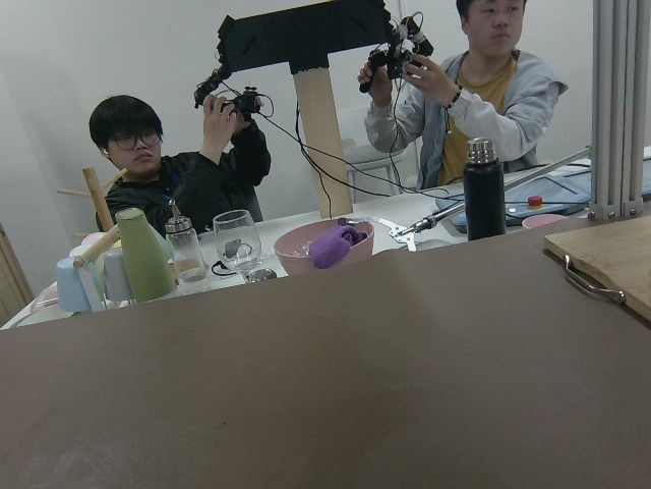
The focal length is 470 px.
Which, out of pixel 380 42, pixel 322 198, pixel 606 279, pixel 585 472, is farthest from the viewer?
pixel 322 198

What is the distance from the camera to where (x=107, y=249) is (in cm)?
89.7

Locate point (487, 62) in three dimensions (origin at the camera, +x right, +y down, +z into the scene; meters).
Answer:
(0.491, -0.560, 1.436)

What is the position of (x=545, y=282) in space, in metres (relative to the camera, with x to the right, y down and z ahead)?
(0.269, 0.043, 0.579)

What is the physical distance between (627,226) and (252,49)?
0.929 metres

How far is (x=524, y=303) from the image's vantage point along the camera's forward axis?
0.547 m

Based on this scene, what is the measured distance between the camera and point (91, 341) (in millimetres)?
659

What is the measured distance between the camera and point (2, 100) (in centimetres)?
235.1

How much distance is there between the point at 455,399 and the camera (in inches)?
16.62

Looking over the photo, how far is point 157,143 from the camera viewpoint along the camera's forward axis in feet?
4.853

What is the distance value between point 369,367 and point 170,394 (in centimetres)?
21.6

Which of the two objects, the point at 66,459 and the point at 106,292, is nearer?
the point at 66,459

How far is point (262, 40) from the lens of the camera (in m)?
1.176

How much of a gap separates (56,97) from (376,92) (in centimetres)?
184.6

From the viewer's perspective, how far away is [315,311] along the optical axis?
2.041 feet

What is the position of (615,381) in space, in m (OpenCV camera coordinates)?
(0.249, 0.115, 0.405)

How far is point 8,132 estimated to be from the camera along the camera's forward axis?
240.3cm

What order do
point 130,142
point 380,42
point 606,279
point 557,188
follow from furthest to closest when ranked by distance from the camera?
1. point 130,142
2. point 380,42
3. point 557,188
4. point 606,279

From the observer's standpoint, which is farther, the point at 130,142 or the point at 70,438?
the point at 130,142

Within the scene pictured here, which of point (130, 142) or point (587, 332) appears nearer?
point (587, 332)

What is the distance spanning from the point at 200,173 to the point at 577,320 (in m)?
1.088

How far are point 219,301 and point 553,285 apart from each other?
45.5 cm

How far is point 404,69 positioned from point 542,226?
0.662 metres
